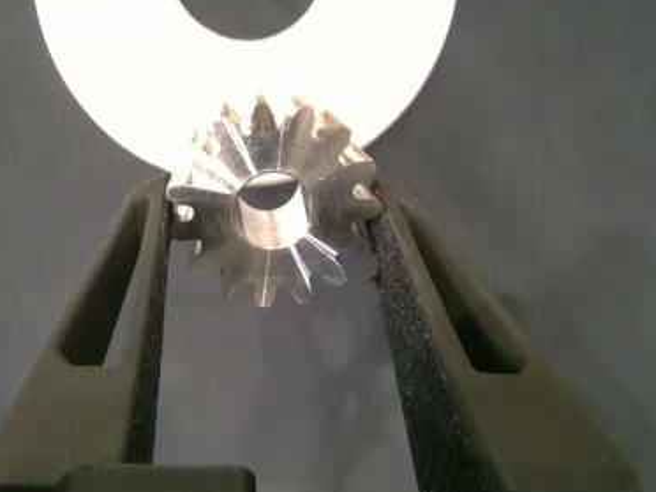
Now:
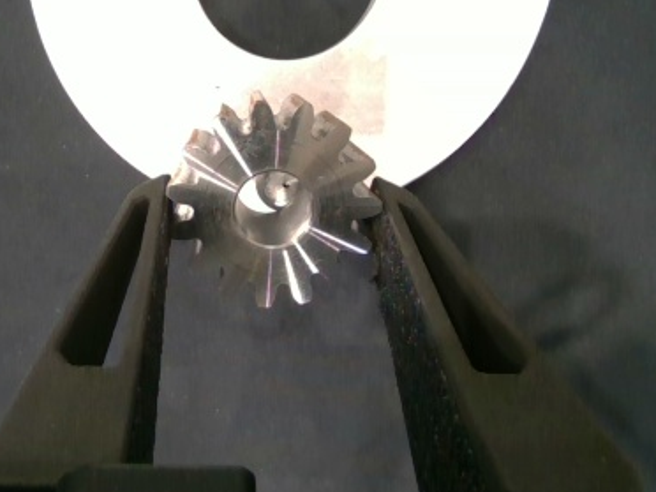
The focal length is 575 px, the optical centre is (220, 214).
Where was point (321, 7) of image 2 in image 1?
[274, 9]
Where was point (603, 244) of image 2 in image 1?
[510, 209]
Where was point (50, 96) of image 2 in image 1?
[47, 78]
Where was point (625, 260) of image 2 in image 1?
[528, 223]
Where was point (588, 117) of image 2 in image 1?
[491, 102]
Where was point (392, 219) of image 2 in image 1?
on the gripper
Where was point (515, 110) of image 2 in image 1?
[433, 95]
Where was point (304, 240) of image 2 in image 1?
moved
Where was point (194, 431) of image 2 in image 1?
[166, 381]
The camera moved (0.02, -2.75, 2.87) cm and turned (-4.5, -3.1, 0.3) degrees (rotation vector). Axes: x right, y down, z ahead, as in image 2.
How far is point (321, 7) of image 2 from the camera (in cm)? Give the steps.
Match in image 1: (274, 9)
Lens distortion: small
Corrected for the turn = (274, 9) rotated by (4.5, 3.1, -0.3) degrees = (307, -45)
Parallax in y = -45 - 7 = -52 px
Pixels from centre = -45 - 214 = -259 px
Depth = (focal length · move down - pixels from centre · move ahead) / parallax = (575 · (-2.75) - (-259) · 2.87) / (-52) = (-1581.25 - (-743.33)) / (-52) = -837.92 / (-52) = 16.1 cm
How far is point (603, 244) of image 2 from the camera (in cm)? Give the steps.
Match in image 1: (510, 209)
Lens distortion: small
Corrected for the turn = (510, 209) rotated by (4.5, 3.1, -0.3) degrees = (551, 161)
Parallax in y = 161 - 244 = -83 px
Pixels from centre = 161 - 214 = -53 px
Depth = (focal length · move down - pixels from centre · move ahead) / parallax = (575 · (-2.75) - (-53) · 2.87) / (-83) = (-1581.25 - (-152.11)) / (-83) = -1429.14 / (-83) = 17.2 cm
